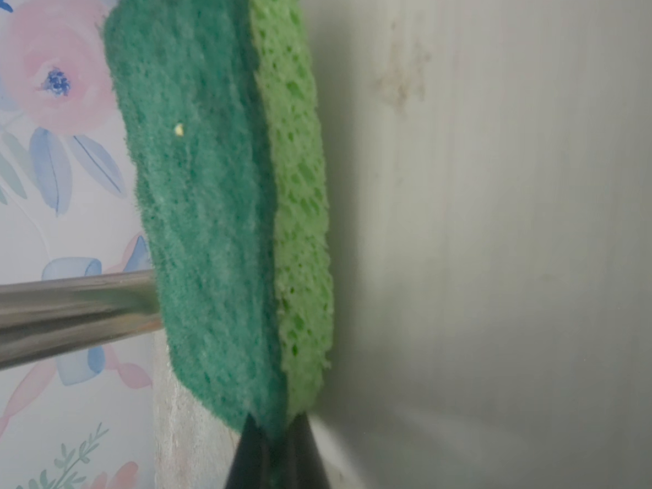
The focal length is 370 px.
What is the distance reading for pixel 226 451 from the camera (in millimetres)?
295

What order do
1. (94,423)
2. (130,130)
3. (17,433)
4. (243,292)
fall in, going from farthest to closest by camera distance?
(94,423)
(17,433)
(130,130)
(243,292)

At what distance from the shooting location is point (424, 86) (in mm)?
72

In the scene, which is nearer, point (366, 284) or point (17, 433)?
point (366, 284)

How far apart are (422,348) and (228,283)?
44 mm

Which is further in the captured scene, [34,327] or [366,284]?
[34,327]

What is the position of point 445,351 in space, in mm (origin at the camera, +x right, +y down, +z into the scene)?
(22, 19, 76)

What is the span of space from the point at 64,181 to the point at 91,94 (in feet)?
0.318

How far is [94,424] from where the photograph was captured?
0.437 m

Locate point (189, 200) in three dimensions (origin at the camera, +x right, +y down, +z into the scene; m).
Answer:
(-0.035, -0.011, 0.090)

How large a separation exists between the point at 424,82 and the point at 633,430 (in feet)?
0.192

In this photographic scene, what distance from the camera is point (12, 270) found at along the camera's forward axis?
0.354m

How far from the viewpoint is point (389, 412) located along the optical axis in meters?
0.088

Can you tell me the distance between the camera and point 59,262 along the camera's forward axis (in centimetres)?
38.4

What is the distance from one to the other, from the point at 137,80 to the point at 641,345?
0.113 m

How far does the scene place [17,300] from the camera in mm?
120

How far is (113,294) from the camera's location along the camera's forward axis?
14.0cm

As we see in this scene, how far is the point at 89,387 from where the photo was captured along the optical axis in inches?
16.77

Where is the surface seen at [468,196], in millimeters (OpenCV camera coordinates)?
(25, -8, 69)

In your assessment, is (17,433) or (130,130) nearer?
(130,130)

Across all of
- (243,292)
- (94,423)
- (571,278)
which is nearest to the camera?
(571,278)

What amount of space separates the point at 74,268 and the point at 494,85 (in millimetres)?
461

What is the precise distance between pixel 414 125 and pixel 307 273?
36mm
